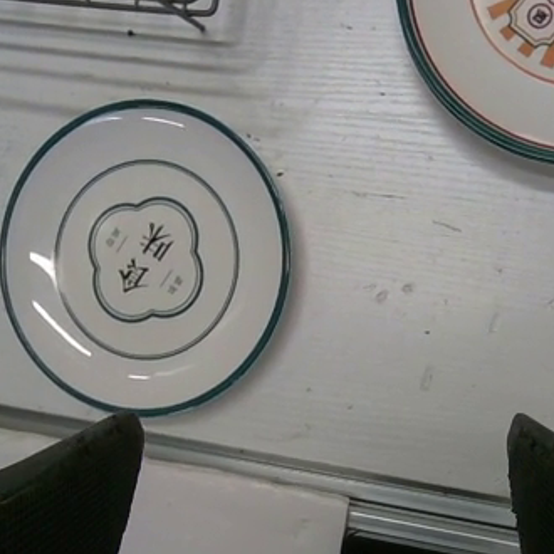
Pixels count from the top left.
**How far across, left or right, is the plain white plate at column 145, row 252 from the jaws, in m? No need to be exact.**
From here, 0.12 m to the left.

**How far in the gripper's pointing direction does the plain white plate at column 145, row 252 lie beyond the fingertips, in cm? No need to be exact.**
Roughly 21 cm.

